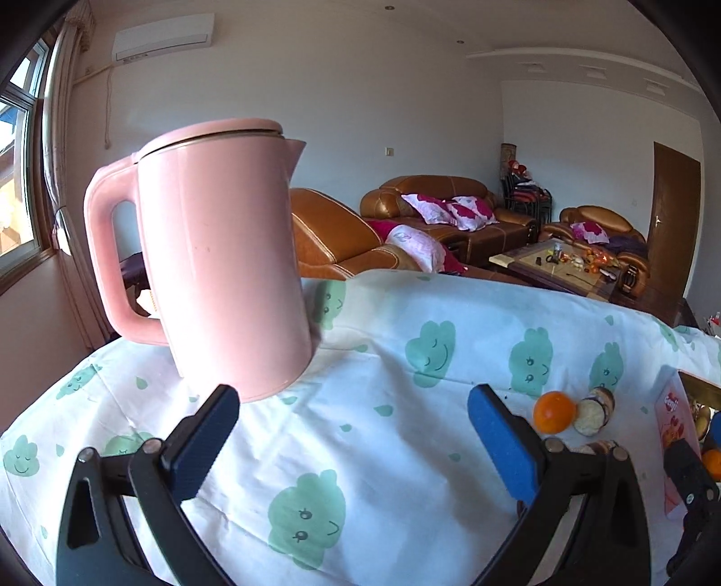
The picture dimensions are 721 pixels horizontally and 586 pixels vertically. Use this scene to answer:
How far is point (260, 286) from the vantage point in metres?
0.19

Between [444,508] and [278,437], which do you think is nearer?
[444,508]

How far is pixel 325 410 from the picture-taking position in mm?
200

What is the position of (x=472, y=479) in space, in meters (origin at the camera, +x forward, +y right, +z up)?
(0.140, 0.077, -0.110)

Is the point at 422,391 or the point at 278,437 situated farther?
the point at 422,391

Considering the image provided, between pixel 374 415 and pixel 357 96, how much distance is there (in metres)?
2.74

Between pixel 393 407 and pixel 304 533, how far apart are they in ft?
0.36

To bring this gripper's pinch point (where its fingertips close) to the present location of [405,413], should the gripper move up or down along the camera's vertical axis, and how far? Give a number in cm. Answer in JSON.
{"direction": "down", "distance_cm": 4.3}

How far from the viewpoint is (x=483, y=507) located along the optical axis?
12.0 cm

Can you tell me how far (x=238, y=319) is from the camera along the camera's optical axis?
189mm

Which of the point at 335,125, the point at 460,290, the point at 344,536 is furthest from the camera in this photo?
the point at 335,125

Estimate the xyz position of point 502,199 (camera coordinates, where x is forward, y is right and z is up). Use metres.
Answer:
(3.542, 2.310, 1.672)

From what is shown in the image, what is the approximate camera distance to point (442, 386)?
0.22 m

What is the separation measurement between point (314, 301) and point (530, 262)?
63.28 inches

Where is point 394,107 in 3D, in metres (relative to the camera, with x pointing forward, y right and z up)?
(2.251, 0.439, 2.061)

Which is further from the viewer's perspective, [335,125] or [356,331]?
[335,125]

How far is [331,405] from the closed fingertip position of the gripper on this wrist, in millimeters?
86

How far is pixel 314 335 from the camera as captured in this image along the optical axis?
0.958 ft

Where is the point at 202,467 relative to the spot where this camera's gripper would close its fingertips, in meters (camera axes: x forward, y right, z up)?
(-0.062, -0.048, -0.016)

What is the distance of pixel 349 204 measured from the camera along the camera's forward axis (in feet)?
8.02

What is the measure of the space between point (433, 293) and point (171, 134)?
0.829ft

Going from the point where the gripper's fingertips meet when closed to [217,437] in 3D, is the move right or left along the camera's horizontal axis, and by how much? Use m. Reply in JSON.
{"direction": "left", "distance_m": 0.048}

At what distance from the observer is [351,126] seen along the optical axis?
2120 mm

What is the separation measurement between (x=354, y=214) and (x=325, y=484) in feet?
3.60

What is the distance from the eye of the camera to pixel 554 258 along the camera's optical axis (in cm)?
146.2

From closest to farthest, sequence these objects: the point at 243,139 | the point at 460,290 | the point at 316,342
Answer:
the point at 243,139 < the point at 460,290 < the point at 316,342

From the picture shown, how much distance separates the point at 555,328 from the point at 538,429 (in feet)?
0.32
